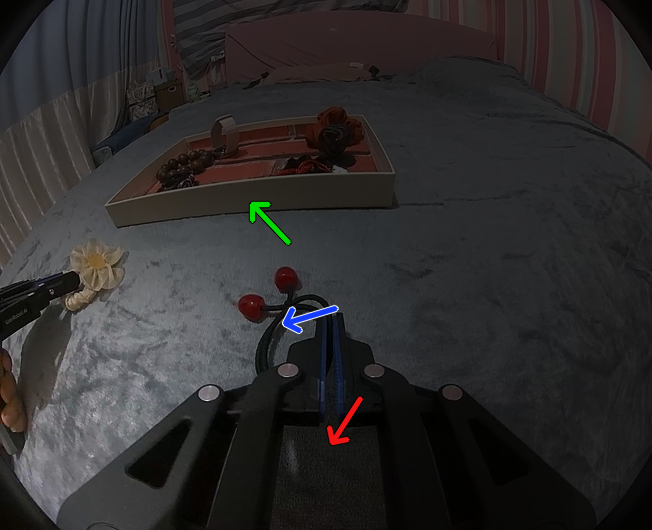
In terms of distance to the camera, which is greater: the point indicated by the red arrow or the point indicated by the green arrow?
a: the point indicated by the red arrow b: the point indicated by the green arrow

b

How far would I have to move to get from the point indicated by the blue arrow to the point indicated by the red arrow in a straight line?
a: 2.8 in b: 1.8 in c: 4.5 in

a

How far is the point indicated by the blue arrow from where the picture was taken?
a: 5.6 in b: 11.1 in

a

